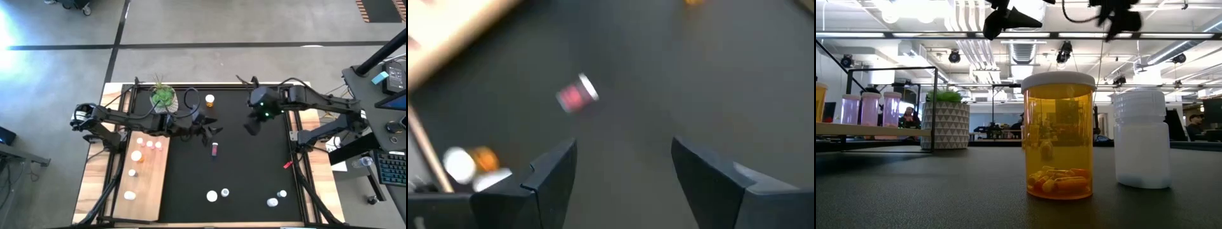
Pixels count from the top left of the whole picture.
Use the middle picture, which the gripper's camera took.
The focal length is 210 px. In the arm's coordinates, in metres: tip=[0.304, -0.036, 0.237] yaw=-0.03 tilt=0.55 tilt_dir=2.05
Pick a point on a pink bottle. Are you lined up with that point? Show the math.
Pink bottle: pixel (577, 96)
Where the gripper would land: (658, 140)
Gap right in the picture ≈ -0.134 m
Gap up in the picture ≈ 0.076 m
Picture right, in the arm's axes = (cos(yaw), sin(yaw)) = (cos(-0.03), sin(-0.03)) = (1.000, -0.030)
Picture up, in the arm's axes = (-sin(yaw), cos(yaw)) = (0.030, 1.000)
Move = gap right × picture right + gap up × picture up = -0.134 × (1.000, -0.030) + 0.076 × (0.030, 1.000) = (-0.132, 0.080) m
New position = tip + move = (0.304, -0.036) + (-0.132, 0.080) = (0.172, 0.044) m
Length of the move = √((-0.132)² + 0.080²) = 0.154 m
Lined up (within 0.02 m)? 0.154 ≥ 0.02, so no
